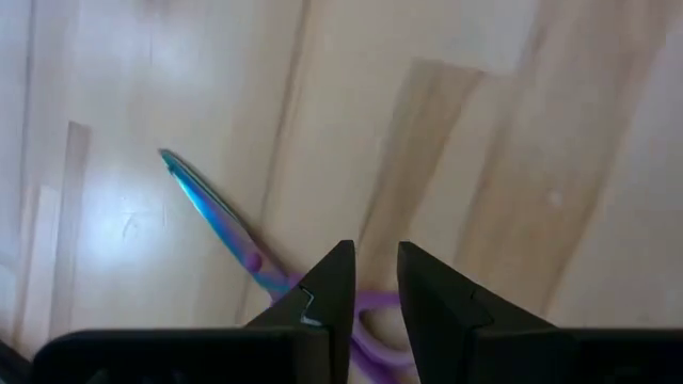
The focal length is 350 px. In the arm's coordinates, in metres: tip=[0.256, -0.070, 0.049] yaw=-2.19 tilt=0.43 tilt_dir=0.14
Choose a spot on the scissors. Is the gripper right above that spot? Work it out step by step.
Scissors: pixel (380, 361)
Going straight down, the gripper lands at: (399, 233)
Offset right in the image ≈ -0.007 m
Offset up in the image ≈ -0.058 m
Image right, in the arm's axes = (cos(yaw), sin(yaw)) = (cos(-2.19), sin(-2.19)) = (-0.580, -0.814)
Image up, in the arm's axes = (-sin(yaw), cos(yaw)) = (0.814, -0.580)
Move = offset right × image right + offset up × image up = -0.007 × (-0.580, -0.814) + (-0.058) × (0.814, -0.580) = (-0.043, 0.039) m
New position = tip + move = (0.256, -0.070) + (-0.043, 0.039) = (0.213, -0.031) m
Distance to move = √((-0.043)² + 0.039²) = 0.058 m
Lined up (within 0.02 m)? 0.058 ≥ 0.02, so no
